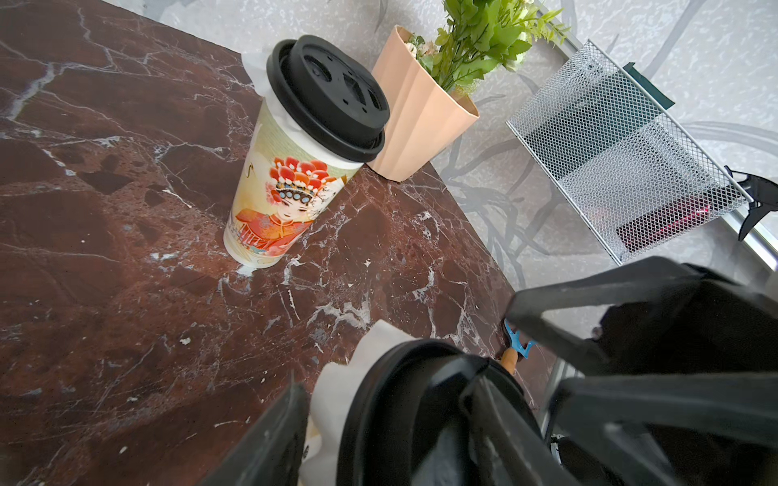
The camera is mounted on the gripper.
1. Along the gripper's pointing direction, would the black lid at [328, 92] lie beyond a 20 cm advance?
No
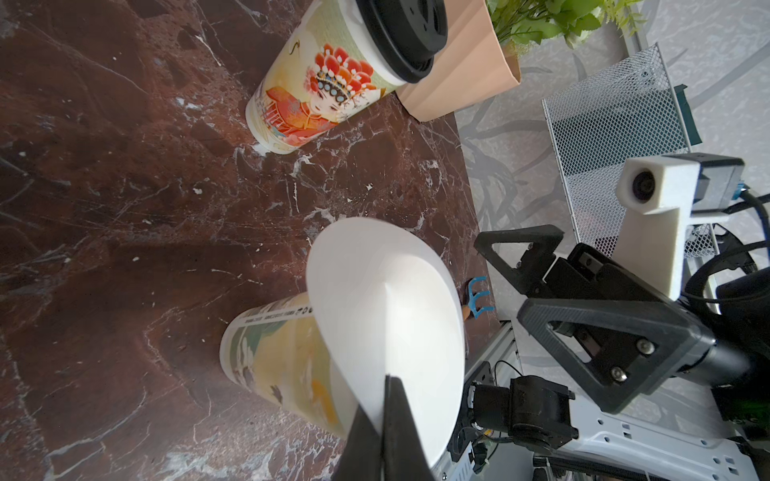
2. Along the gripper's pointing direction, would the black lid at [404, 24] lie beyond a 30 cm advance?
No
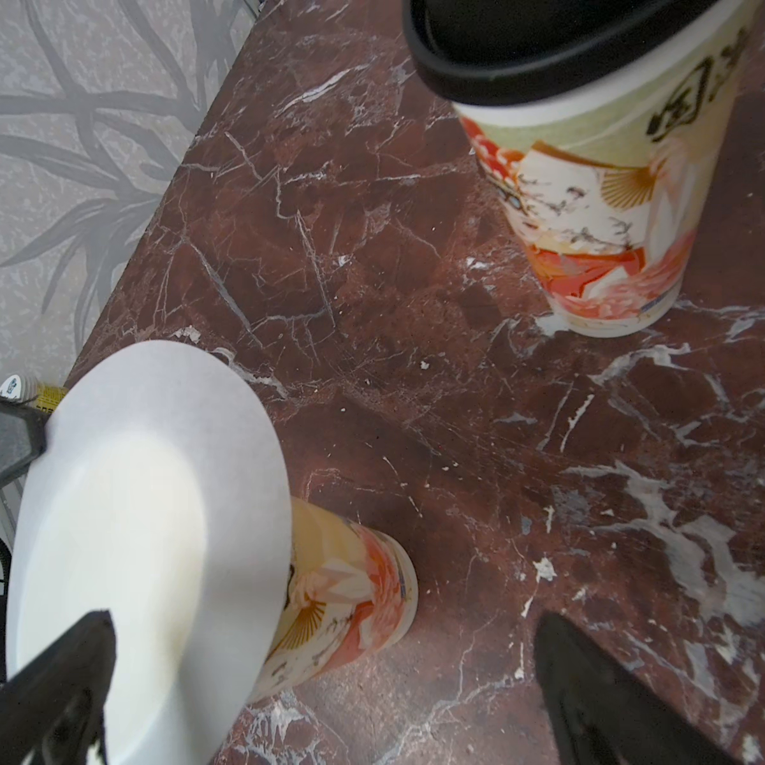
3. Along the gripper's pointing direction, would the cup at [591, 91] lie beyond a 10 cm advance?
No
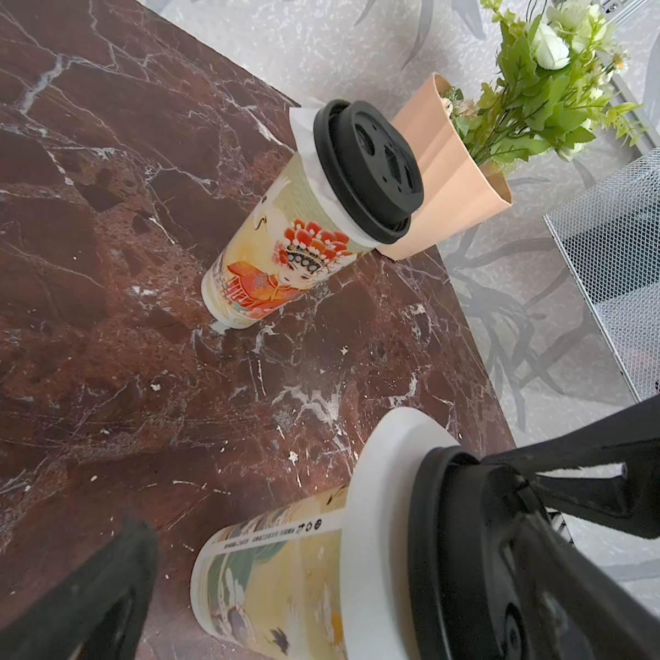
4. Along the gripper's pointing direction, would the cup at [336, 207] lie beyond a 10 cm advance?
Yes
